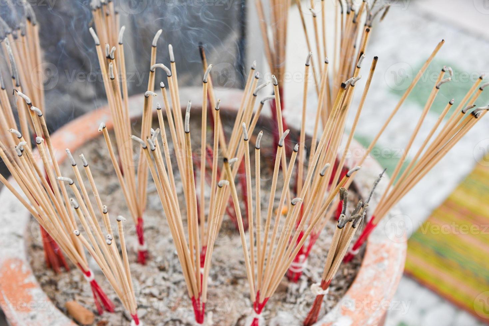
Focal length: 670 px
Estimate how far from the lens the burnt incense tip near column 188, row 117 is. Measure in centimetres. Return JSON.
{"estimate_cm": 53.9}
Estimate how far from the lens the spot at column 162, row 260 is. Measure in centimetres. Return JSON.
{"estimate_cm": 75.5}
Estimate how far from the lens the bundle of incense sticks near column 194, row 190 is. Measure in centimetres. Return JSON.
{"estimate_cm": 58.0}
